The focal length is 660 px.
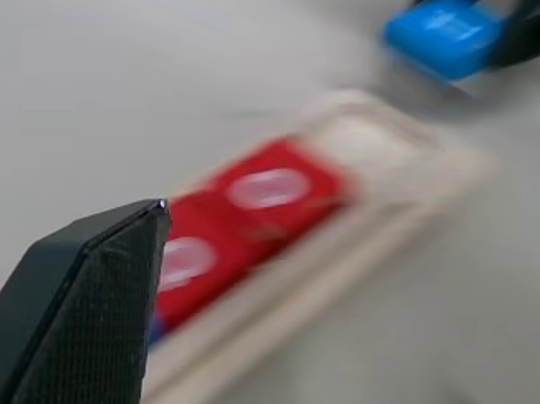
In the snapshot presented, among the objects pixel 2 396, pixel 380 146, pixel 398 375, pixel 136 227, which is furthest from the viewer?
pixel 380 146

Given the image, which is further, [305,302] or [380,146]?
[380,146]

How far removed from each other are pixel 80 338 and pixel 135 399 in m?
0.021

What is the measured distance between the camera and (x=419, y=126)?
19.8 cm

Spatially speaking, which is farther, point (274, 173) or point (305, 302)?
point (274, 173)

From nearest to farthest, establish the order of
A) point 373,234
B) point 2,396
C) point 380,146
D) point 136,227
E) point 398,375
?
point 2,396
point 136,227
point 398,375
point 373,234
point 380,146

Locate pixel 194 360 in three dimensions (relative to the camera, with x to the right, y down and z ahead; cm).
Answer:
(-1.6, 3.4, 14.5)

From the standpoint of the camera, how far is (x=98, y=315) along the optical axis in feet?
0.252

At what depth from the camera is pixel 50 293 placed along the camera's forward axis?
7.1 centimetres

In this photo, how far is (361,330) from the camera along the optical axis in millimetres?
150

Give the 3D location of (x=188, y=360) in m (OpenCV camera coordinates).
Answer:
(-0.017, 0.034, 0.145)

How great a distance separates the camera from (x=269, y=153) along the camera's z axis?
0.186 metres

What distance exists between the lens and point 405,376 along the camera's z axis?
5.50 inches

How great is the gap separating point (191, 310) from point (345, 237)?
0.143ft

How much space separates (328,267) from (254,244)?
19mm

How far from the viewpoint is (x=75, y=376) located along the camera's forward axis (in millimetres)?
71

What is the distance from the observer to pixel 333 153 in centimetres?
19.5

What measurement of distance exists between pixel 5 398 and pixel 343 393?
91 millimetres

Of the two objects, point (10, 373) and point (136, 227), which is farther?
point (136, 227)

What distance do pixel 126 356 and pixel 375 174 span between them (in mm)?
115

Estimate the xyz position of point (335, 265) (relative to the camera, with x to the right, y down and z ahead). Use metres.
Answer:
(0.016, 0.016, 0.162)

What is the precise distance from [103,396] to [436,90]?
170 millimetres

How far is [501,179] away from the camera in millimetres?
183
